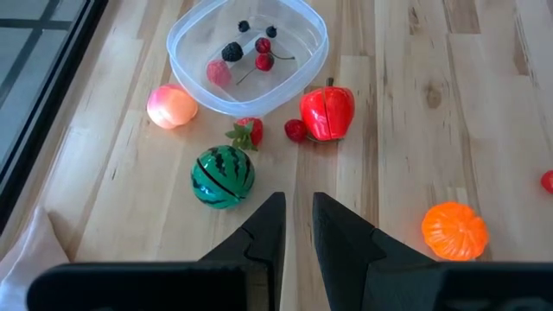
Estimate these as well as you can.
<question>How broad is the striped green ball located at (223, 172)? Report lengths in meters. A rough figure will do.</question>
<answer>Maybe 0.06 meters.</answer>
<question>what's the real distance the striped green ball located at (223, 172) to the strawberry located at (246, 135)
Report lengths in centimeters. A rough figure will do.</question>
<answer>Around 6 centimeters.</answer>
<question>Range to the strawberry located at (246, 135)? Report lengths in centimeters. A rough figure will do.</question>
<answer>Roughly 30 centimeters.</answer>
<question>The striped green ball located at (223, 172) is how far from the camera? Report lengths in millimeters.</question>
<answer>About 251 millimeters.</answer>
